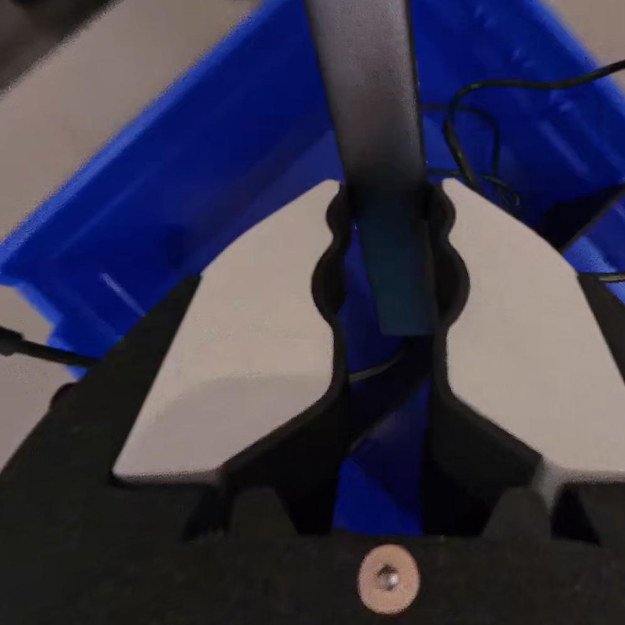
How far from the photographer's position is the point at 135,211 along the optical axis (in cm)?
23.2

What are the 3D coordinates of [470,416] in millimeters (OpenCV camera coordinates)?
(22, 14, 69)

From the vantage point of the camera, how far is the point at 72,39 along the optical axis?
278 millimetres

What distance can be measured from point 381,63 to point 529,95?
0.446 feet

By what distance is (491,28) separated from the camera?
186 mm

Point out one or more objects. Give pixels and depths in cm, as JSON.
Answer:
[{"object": "slim dark grey hub", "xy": [360, 56], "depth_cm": 10.0}, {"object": "blue plastic bin", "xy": [211, 147], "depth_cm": 22.9}]

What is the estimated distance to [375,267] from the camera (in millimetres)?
141

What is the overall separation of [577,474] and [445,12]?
21.2 cm

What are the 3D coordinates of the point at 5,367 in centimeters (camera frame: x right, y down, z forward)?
(-16.0, 2.4, 31.6)

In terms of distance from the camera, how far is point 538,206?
26.2 cm

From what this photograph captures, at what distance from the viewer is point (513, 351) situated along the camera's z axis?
0.250ft

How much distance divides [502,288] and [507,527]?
0.042 m

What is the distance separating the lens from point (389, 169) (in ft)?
0.385

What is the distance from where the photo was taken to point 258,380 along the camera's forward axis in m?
0.079
